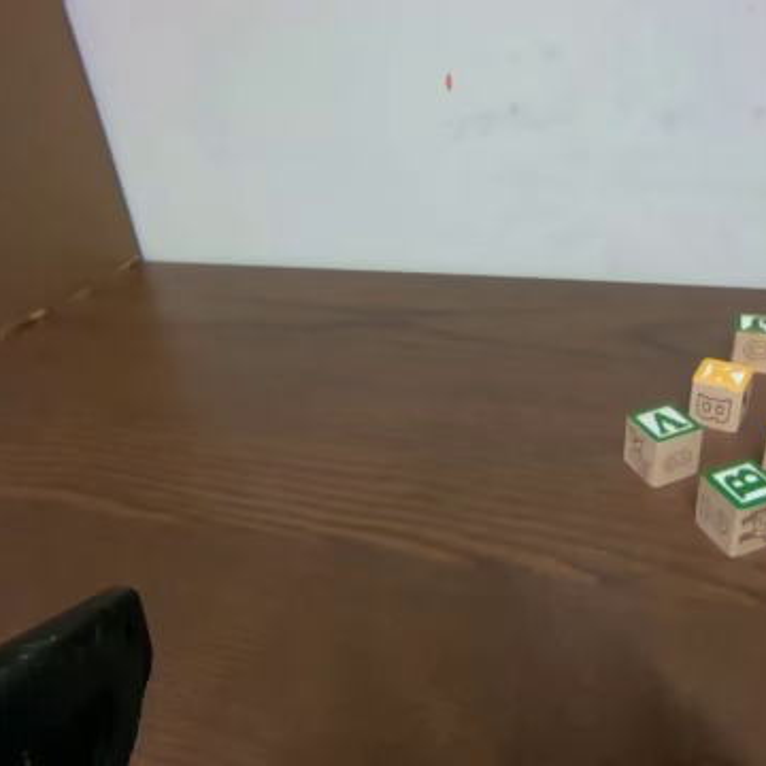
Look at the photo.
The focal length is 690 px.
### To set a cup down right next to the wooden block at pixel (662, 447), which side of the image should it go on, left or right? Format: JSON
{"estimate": "right"}

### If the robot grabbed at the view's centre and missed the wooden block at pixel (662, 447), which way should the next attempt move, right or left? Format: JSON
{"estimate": "right"}

